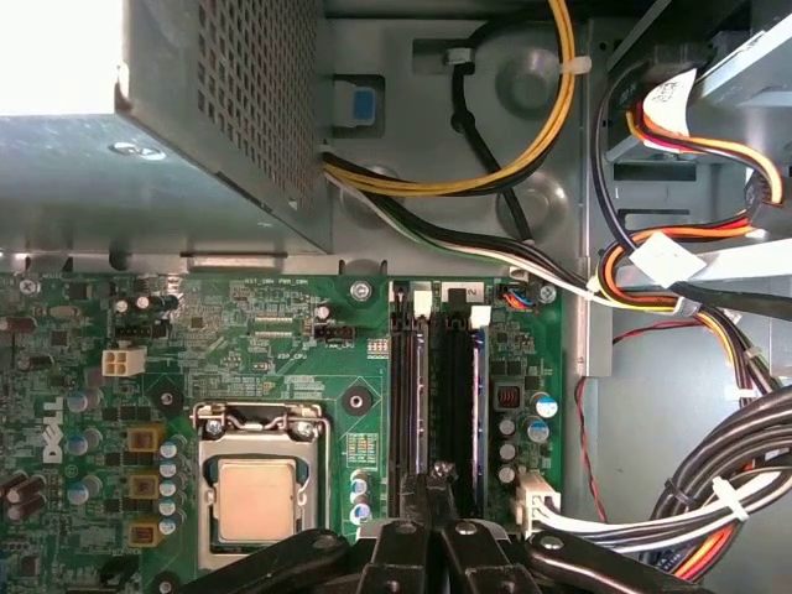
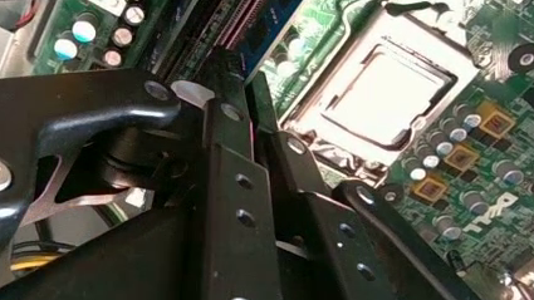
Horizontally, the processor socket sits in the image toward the right.
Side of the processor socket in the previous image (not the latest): left.
